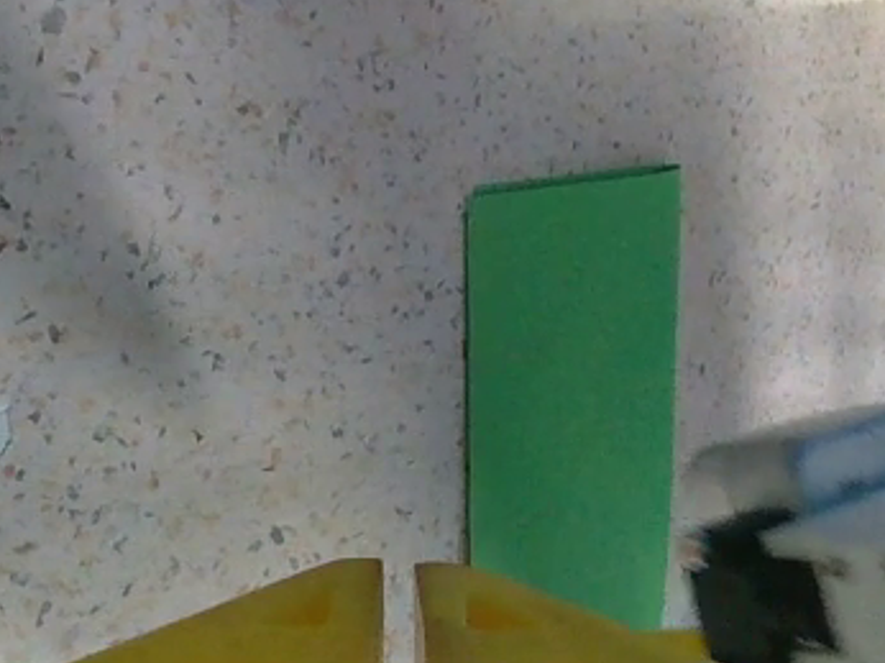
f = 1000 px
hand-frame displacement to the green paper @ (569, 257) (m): right by 0.05, down by 0.06 and forward by 0.19
